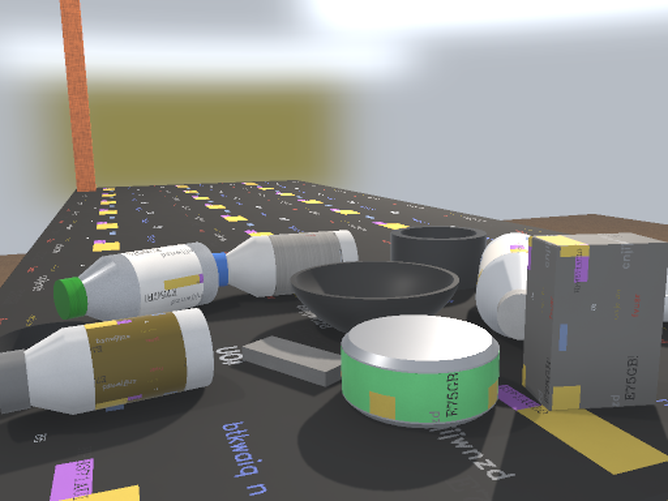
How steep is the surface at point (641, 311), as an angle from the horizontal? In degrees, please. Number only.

90

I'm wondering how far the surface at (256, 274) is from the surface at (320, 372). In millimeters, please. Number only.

191

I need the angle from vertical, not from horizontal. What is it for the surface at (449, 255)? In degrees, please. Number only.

0

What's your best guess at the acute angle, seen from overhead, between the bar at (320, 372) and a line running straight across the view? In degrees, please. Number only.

40

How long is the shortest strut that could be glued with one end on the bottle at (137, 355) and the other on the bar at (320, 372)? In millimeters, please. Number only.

34

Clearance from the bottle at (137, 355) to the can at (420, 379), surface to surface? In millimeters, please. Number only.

70

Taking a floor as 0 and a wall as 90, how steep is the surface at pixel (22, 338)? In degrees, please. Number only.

89

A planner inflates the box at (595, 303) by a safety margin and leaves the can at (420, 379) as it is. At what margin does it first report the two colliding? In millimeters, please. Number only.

19

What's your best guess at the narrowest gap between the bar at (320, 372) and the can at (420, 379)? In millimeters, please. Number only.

6

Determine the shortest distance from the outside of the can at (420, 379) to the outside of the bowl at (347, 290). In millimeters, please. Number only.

29

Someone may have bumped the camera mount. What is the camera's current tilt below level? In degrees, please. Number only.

10

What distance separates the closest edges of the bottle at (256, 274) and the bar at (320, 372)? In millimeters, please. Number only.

118

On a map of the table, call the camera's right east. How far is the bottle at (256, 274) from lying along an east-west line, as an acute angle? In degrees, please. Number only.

19

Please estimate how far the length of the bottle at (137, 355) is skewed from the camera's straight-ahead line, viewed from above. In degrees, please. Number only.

61

